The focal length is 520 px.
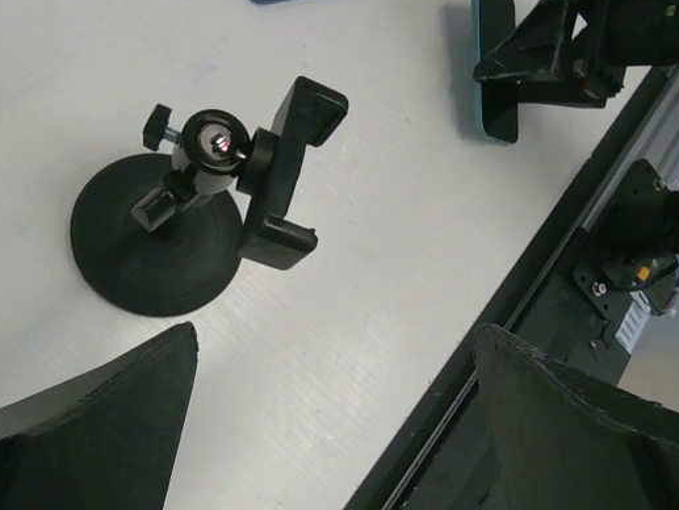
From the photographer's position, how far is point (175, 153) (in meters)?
0.207

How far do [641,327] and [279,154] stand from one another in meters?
0.505

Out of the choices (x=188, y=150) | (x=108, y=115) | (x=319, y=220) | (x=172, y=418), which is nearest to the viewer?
(x=172, y=418)

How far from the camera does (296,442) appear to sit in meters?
0.368

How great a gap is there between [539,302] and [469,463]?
0.166 metres

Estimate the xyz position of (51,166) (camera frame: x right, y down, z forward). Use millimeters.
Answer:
(-186, -57, 334)

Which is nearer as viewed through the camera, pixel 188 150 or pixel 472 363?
pixel 188 150

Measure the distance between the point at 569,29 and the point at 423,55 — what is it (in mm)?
132

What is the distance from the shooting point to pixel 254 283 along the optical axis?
37.7 cm

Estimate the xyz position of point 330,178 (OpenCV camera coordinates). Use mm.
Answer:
(-7, -62, 420)

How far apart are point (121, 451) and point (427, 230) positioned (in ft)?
1.240

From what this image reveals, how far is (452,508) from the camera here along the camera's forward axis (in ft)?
1.340

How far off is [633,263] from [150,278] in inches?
18.41

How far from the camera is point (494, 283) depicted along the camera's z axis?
1.554 ft

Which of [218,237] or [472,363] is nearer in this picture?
[218,237]

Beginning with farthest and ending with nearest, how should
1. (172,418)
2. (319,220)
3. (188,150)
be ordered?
1. (319,220)
2. (188,150)
3. (172,418)

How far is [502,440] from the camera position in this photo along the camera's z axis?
12.3 cm

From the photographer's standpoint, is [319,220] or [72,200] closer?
[72,200]

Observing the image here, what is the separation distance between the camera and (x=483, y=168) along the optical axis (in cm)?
49.3

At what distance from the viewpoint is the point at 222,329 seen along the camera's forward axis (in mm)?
361

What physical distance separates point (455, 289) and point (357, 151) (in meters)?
0.146

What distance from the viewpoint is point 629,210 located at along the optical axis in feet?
1.711

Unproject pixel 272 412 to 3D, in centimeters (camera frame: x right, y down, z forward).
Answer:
(-4.8, 11.3, 36.5)
